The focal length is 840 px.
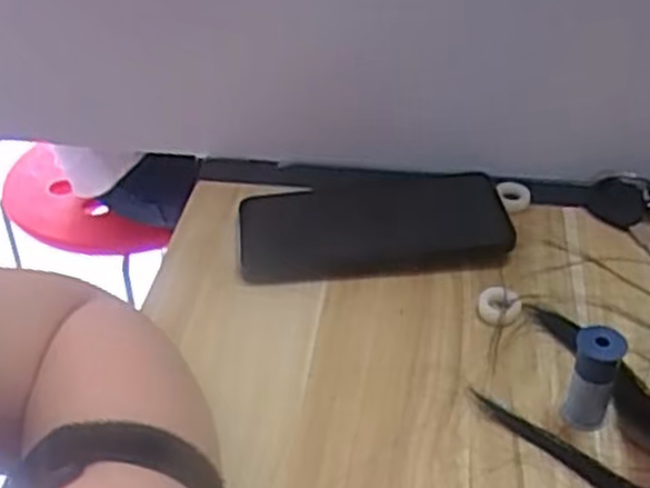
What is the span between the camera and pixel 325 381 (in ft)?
1.41

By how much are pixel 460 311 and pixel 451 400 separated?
63 millimetres

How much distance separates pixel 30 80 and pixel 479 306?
33.2cm

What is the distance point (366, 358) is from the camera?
0.44m

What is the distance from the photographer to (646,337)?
44.7 centimetres

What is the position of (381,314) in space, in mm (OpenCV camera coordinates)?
(31, 38, 464)

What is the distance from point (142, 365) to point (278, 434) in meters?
0.09

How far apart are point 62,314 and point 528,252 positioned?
283 millimetres

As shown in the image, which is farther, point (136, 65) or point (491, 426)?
point (136, 65)

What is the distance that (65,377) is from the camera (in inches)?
12.62

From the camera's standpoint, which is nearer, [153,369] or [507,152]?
[153,369]

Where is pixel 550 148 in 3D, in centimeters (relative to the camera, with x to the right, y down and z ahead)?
(14.3, -6.1, 52.9)

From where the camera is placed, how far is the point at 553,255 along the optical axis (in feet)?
1.65

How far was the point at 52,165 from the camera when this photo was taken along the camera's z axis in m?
1.11

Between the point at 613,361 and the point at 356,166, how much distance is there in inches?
10.04

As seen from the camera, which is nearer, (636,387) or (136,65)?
(636,387)

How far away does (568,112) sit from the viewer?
48.9 cm

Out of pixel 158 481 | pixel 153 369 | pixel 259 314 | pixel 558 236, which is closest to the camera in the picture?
pixel 158 481

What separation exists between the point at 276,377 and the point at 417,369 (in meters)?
0.07

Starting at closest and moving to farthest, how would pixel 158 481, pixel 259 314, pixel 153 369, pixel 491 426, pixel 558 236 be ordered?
pixel 158 481 < pixel 153 369 < pixel 491 426 < pixel 259 314 < pixel 558 236

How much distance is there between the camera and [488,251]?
0.49 meters

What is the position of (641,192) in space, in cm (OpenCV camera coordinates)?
(20.0, -3.2, 52.2)

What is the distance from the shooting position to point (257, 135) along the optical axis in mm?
564
